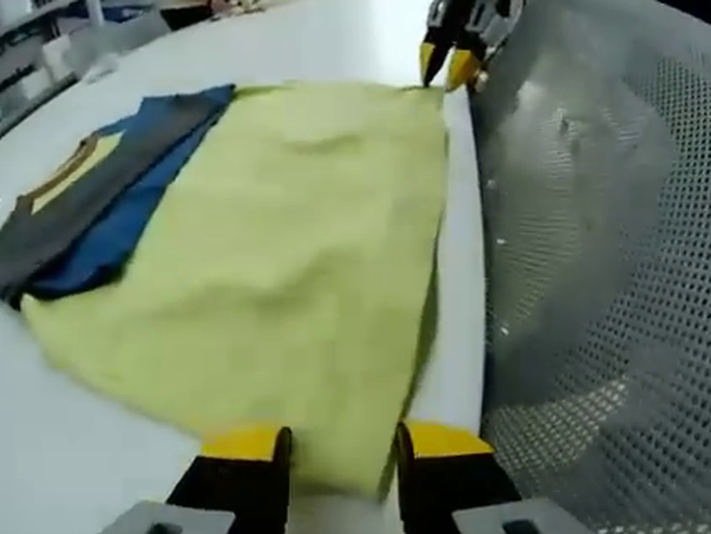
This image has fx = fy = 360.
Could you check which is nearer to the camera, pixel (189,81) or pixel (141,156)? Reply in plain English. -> That would be pixel (141,156).
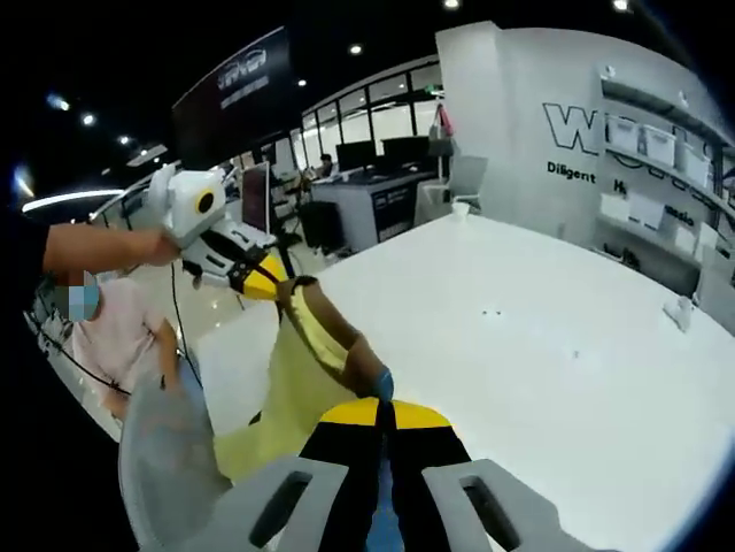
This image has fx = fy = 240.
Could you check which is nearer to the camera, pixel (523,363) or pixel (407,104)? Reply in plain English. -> That would be pixel (523,363).
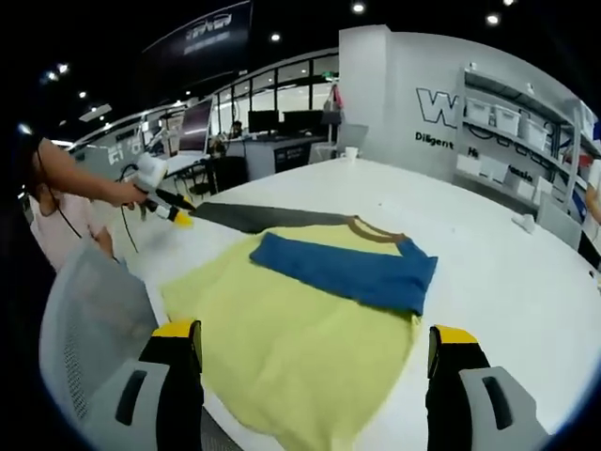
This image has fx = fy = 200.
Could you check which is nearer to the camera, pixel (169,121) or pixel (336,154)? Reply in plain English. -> That would be pixel (336,154).
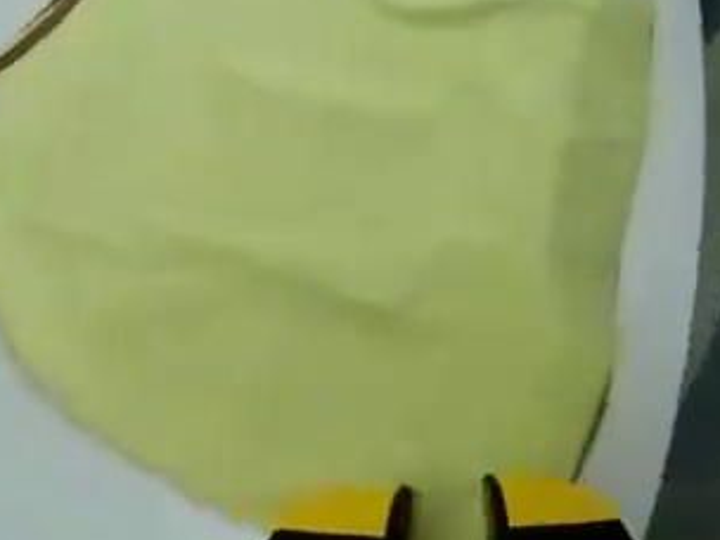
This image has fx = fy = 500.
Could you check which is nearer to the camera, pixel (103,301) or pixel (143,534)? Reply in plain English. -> That would be pixel (143,534).
